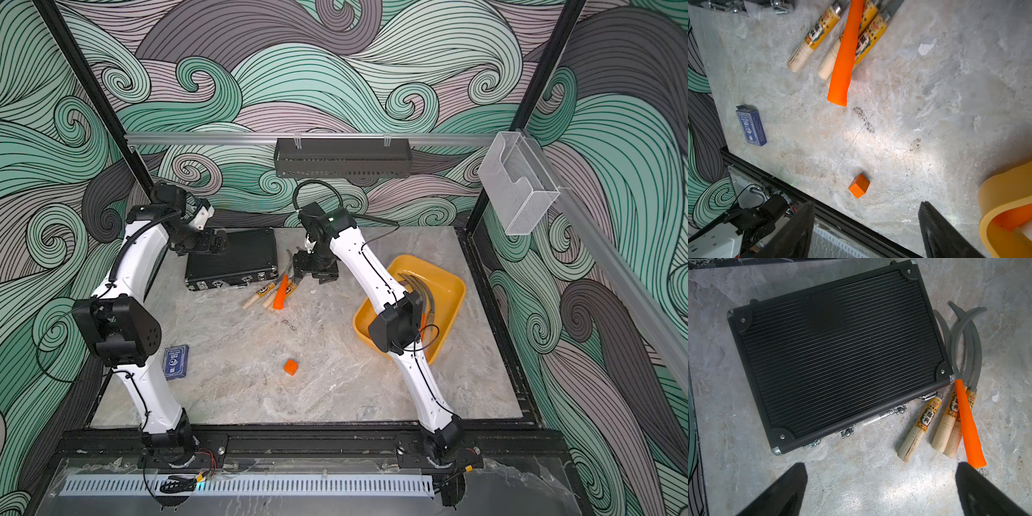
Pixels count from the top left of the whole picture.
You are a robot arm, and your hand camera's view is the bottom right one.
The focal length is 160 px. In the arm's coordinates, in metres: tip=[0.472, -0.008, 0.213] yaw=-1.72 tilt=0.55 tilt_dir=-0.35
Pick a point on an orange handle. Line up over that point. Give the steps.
Orange handle: pixel (969, 425)
Spot straight below the gripper: (867, 415)
Gap right in the image ≈ 0.179 m
Gap up in the image ≈ -0.016 m
Image right, in the arm's axes = (cos(yaw), sin(yaw)) = (cos(-1.72), sin(-1.72)) = (-0.149, -0.989)
Image up, in the arm's axes = (-sin(yaw), cos(yaw)) = (0.989, -0.149)
Move = gap right × image right + gap up × image up = 0.179 × (-0.149, -0.989) + (-0.016) × (0.989, -0.149) = (-0.042, -0.175) m
Goal = tip + move = (0.472, -0.008) + (-0.042, -0.175) = (0.430, -0.183) m
Length of the move = √((-0.042)² + (-0.175)²) = 0.180 m
Lined up before moving (within 0.02 m)? 0.180 ≥ 0.02, so no
